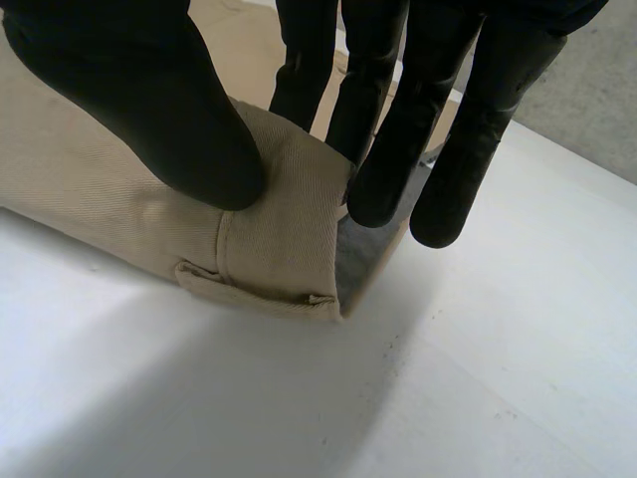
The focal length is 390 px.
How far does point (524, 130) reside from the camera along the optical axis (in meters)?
0.560

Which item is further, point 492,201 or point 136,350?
point 492,201

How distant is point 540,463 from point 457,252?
11.7cm

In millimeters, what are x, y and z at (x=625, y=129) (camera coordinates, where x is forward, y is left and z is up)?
(529, -423, 144)

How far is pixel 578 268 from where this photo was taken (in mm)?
268

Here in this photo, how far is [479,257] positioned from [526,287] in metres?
0.031

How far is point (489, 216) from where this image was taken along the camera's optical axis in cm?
28.7

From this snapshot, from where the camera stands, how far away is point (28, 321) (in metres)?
0.124

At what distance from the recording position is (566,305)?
22.8 cm

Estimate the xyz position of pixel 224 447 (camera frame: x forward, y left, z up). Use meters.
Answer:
(0.114, 0.027, -0.062)

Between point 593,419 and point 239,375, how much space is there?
0.153 meters

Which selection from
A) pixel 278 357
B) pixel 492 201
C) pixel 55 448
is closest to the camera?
pixel 55 448

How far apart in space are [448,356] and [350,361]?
48mm

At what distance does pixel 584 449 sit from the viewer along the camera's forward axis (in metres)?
0.154

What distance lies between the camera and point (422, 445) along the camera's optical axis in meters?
0.133

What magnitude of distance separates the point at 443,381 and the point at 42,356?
0.142 meters

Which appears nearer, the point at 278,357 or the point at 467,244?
the point at 278,357

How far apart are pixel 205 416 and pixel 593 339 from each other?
20.6 cm

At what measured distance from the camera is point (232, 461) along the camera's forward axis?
0.367 feet

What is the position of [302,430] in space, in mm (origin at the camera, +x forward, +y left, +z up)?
(124, 4, -62)

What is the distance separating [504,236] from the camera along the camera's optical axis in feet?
0.885

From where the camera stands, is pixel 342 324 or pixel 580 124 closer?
pixel 342 324

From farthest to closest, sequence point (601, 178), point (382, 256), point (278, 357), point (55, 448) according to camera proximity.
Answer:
point (601, 178) → point (382, 256) → point (278, 357) → point (55, 448)
